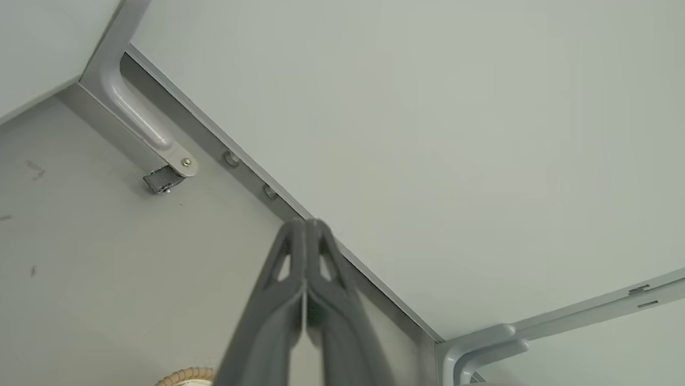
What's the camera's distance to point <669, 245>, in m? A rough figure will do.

Depth: 0.71m.

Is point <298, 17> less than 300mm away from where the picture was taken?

no

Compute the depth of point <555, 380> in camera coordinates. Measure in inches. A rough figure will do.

39in.

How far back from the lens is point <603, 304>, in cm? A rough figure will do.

Estimated at 82cm.

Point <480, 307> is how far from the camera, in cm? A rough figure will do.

About 86cm from the camera.

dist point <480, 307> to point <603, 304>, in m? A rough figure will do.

I'd say 0.23m.

